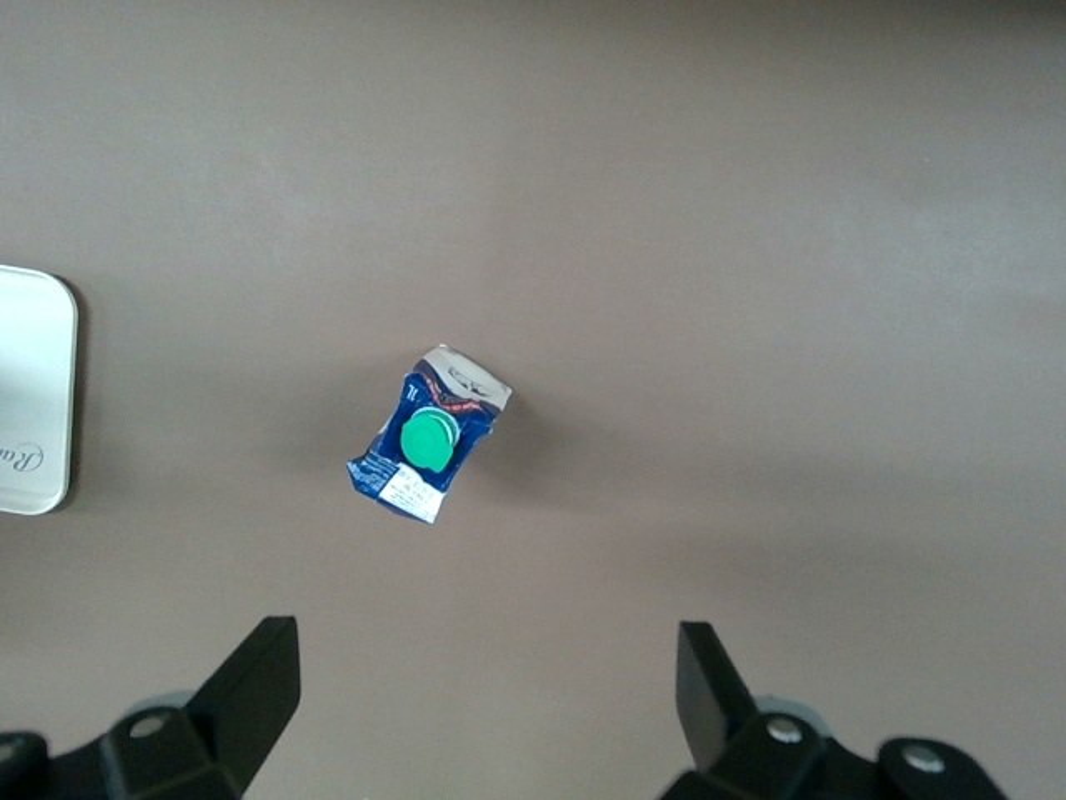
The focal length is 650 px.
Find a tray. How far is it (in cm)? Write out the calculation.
Location: (35, 390)
Edge pixels: (39, 272), (39, 514)
Size in the image = 514 − 272 = 242 px
Actual size ≈ 21.8 cm
Depth = focal length × actual size / size in the image = 650 × 21.8 / 242 = 58.6 cm
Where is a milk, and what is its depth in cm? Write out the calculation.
Location: (430, 439)
Edge pixels: (393, 412), (467, 457)
Size in the image = √((467 − 393)² + (457 − 412)²) = 87 px
Actual size ≈ 5.2 cm
Depth = focal length × actual size / size in the image = 650 × 5.2 / 87 = 38.9 cm
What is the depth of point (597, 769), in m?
0.62
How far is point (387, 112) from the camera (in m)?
0.53
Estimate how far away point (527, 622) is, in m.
0.60
